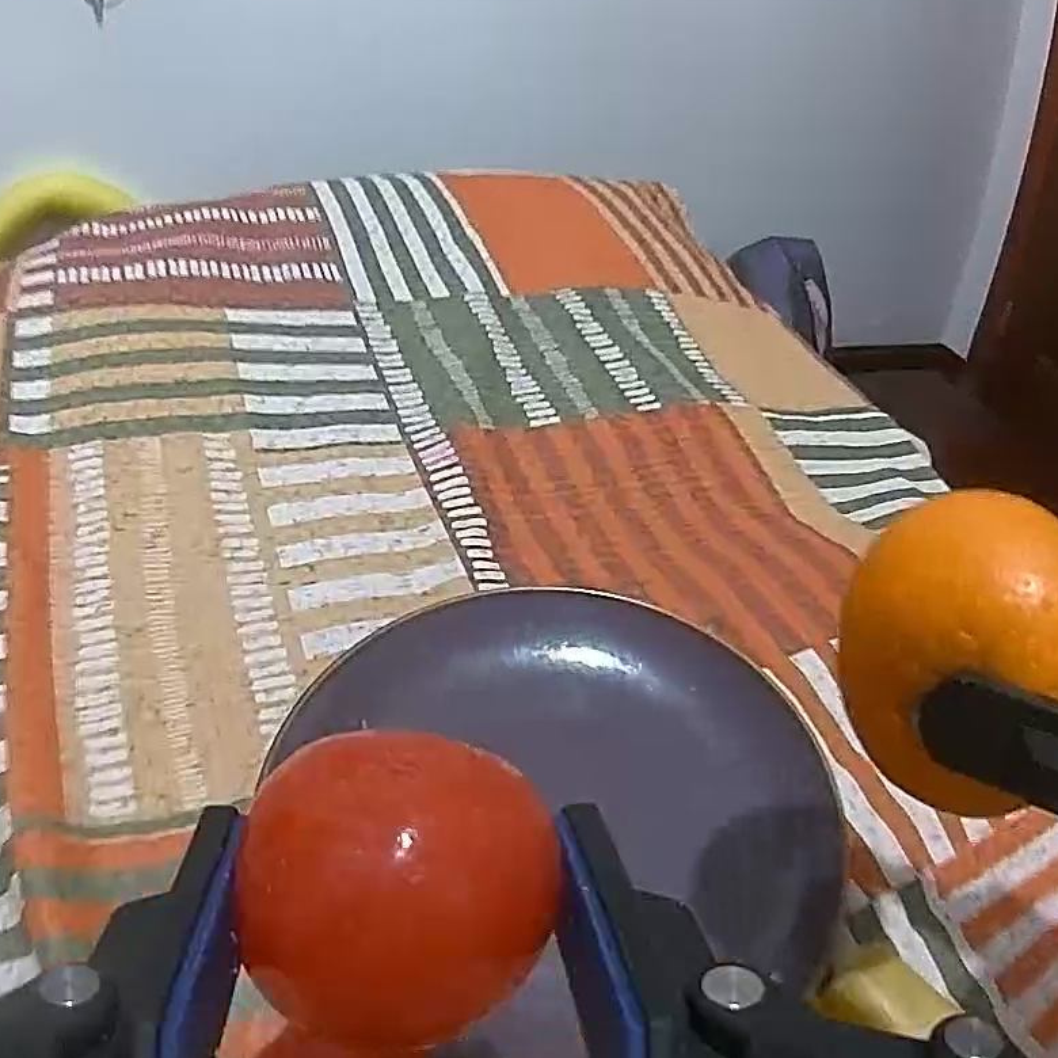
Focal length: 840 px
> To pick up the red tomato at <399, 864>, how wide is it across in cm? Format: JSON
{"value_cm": 4.0}
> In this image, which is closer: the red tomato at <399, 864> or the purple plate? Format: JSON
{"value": "red tomato"}
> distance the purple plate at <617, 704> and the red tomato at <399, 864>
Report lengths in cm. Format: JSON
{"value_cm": 21.7}
